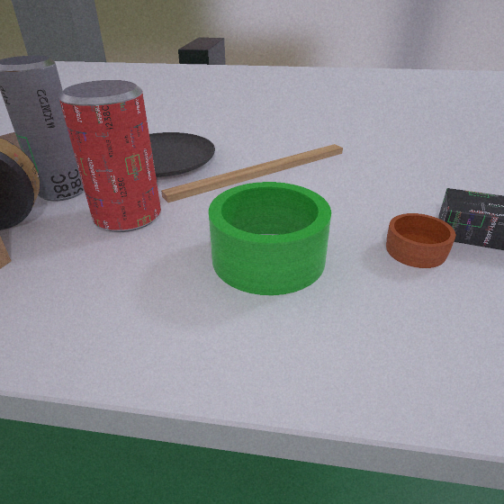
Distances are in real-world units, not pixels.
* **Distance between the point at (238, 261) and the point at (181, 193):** 6.5 inches
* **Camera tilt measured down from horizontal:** 35°
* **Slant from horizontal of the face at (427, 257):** 87°
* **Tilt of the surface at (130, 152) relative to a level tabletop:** 90°
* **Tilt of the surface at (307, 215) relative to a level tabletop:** 90°
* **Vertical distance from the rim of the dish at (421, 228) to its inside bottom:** 0.7 inches
